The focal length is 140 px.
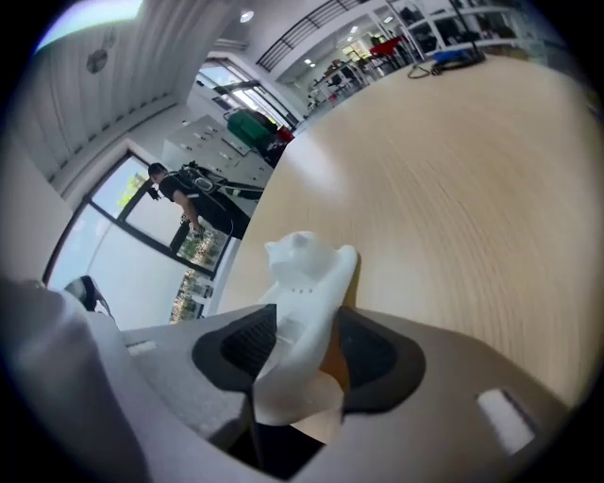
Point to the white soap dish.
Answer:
(306,274)

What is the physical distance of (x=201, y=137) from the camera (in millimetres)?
1313

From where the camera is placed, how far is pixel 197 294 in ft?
5.16

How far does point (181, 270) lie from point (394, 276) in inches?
87.13

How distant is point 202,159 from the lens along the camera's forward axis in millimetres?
1278

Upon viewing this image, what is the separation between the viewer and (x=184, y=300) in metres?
1.44

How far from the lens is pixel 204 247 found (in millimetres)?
1796

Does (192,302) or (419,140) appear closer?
(419,140)

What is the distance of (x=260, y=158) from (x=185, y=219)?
144.0 centimetres

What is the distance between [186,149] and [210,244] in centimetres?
129.8

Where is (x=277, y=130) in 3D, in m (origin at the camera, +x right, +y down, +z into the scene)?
(-0.621, -2.429, 2.757)

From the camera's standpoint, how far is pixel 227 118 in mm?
1907

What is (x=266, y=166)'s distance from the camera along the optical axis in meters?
2.06

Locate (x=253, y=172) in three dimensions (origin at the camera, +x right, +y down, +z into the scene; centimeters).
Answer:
(-72.2, -91.8, 182.0)

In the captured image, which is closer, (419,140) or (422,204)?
(422,204)

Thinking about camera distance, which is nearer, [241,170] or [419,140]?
[419,140]

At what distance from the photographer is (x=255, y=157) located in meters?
1.94

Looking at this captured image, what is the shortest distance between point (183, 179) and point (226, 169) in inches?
23.96
